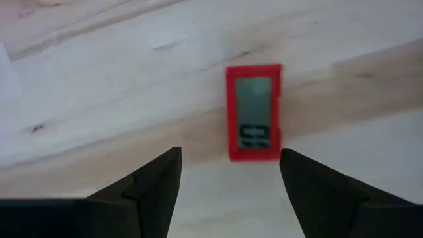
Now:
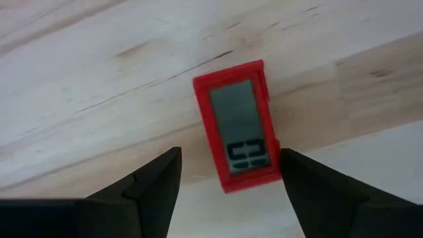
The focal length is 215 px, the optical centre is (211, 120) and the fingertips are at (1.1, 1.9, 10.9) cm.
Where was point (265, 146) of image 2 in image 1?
[269, 133]
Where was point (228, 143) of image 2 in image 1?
[241, 123]
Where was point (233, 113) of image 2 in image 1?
[250, 101]
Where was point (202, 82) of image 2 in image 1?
[230, 72]
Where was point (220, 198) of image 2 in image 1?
[227, 166]
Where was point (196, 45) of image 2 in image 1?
[222, 45]
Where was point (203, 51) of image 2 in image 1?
[228, 50]
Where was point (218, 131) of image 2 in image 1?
[236, 113]
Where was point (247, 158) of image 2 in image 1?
[253, 139]
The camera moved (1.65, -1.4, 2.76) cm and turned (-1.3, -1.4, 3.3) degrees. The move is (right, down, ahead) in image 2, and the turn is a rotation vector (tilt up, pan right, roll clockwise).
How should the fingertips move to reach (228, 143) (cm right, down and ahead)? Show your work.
Same point in image 1: (241, 123)
Lens distortion: small
Corrected for the turn = (241, 123) rotated by (1.3, 1.4, -3.3) degrees = (246, 116)
Shift in y = 116 - 143 = -27 px
Pixels from centre = 116 - 120 = -4 px
Depth = (focal length * move down - pixels from centre * move ahead) / shift = (215 * (-1.4) - (-4) * 2.76) / (-27) = (-301 - (-11.04)) / (-27) = -289.96 / (-27) = 10.7 cm
Right of the camera = (x - centre x) * depth / focal length = (228 - 211) * 10.7 / 215 = 0.8 cm
Down from the camera = (y - centre y) * depth / focal length = (143 - 120) * 10.7 / 215 = 1.1 cm
From the fingertips = (right, down, depth) - fingertips = (0.8, 1.1, 10.7) - (1.1, 1.9, 10.9) = (-0.3, -0.8, -0.2) cm
Between the fingers? yes
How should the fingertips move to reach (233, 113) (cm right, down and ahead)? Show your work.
Same point in image 1: (250, 101)
Lens distortion: small
Corrected for the turn = (250, 101) rotated by (1.3, 1.4, -3.3) degrees = (254, 94)
Shift in x = 254 - 233 = 21 px
Pixels from centre = 254 - 211 = 43 px
Depth = (focal length * move right - pixels from centre * move ahead) / shift = (215 * 1.65 - 43 * 2.76) / 21 = (354.75 - 118.68) / 21 = 236.07 / 21 = 11.2 cm
Right of the camera = (x - centre x) * depth / focal length = (233 - 211) * 11.2 / 215 = 1.1 cm
Down from the camera = (y - centre y) * depth / focal length = (113 - 120) * 11.2 / 215 = -0.4 cm
From the fingertips = (right, down, depth) - fingertips = (1.1, -0.4, 11.2) - (1.1, 1.9, 10.9) = (0.0, -2.3, 0.3) cm
Between the fingers? no
